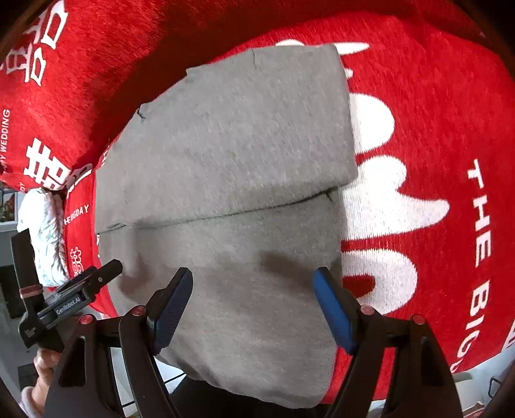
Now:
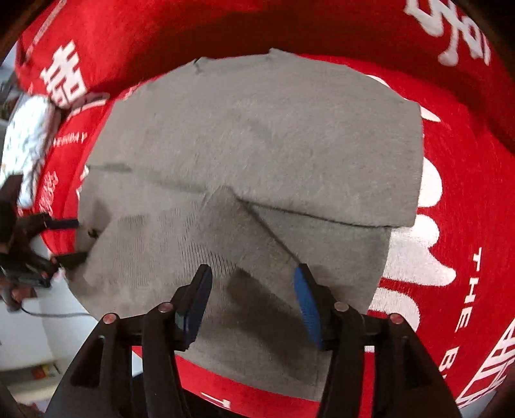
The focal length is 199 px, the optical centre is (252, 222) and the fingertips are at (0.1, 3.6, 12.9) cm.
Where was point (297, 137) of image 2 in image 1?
[221, 146]
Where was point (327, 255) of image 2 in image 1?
[281, 239]
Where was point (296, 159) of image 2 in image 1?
[224, 166]
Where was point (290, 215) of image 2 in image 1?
[239, 216]
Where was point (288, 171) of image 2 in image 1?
[221, 180]
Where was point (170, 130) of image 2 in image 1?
[138, 182]
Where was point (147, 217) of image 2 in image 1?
[149, 257]
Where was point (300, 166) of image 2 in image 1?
[229, 171]
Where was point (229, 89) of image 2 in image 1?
[166, 127]
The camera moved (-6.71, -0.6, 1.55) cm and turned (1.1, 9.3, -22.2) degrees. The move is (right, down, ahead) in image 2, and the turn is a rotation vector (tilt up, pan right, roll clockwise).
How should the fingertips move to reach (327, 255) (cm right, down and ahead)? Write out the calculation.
Same point in image 1: (281, 239)
Lens distortion: small
With the camera's turn undone = (281, 239) rotated by (-1.1, -9.3, 22.2) degrees = (240, 246)
Disparity in x = 240 − 327 = -87 px
Pixels from centre = 240 − 252 = -12 px
Depth = (focal length × move right − pixels from centre × move ahead) / disparity = (199 × (-6.71) − (-12) × 1.55) / (-87) = (-1335.29 − (-18.6)) / (-87) = -1316.69 / (-87) = 15.1 cm
Right of the camera ≈ 6.2 cm
Down from the camera ≈ 2.7 cm
From the fingertips = (right, down, depth) − fingertips = (6.2, 2.7, 15.1) − (0.1, 3.6, 12.9) = (6.1, -0.9, 2.2) cm
Is that point where the fingertips would close? no
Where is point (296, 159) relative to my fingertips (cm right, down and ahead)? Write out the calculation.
Same point in image 1: (224, 166)
Lens distortion: small
With the camera's turn undone = (224, 166) rotated by (-1.1, -9.3, 22.2) degrees = (215, 156)
Disparity in x = 215 − 296 = -81 px
Pixels from centre = 215 − 252 = -37 px
Depth = (focal length × move right − pixels from centre × move ahead) / disparity = (199 × (-6.71) − (-37) × 1.55) / (-81) = (-1335.29 − (-57.35)) / (-81) = -1277.94 / (-81) = 15.8 cm
Right of the camera ≈ 3.7 cm
Down from the camera ≈ -5.4 cm
From the fingertips = (right, down, depth) − fingertips = (3.7, -5.4, 15.8) − (0.1, 3.6, 12.9) = (3.6, -9.0, 2.9) cm
Is that point where the fingertips would close? no
